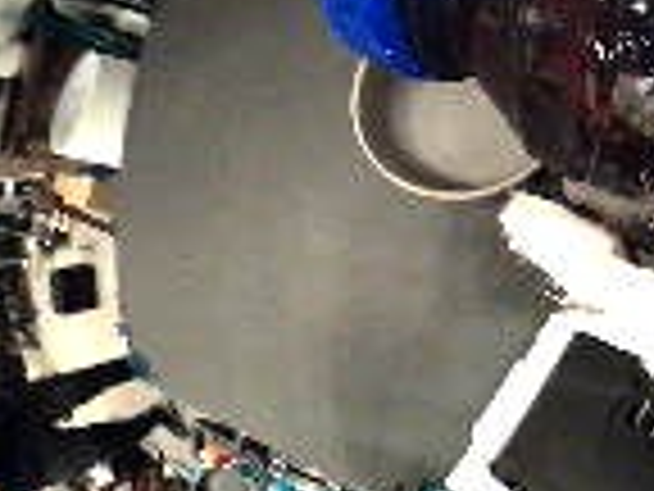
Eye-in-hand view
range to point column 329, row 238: 0.323 meters
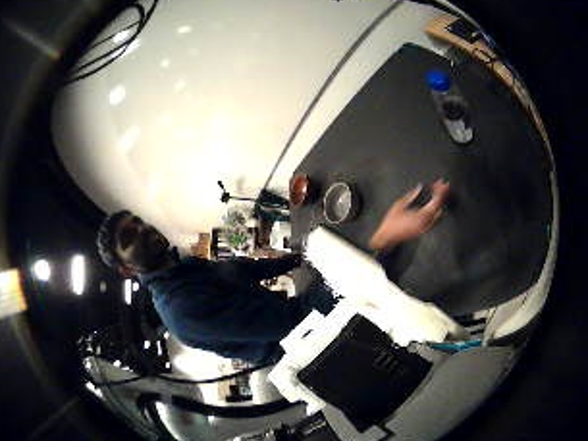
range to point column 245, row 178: 1.138 meters
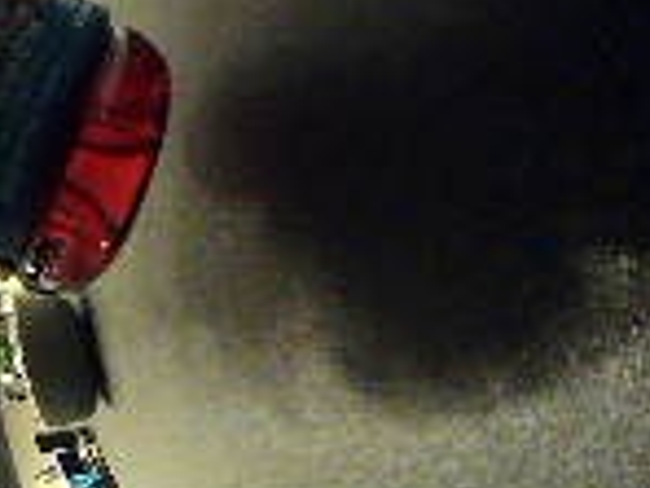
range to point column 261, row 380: 0.087 meters
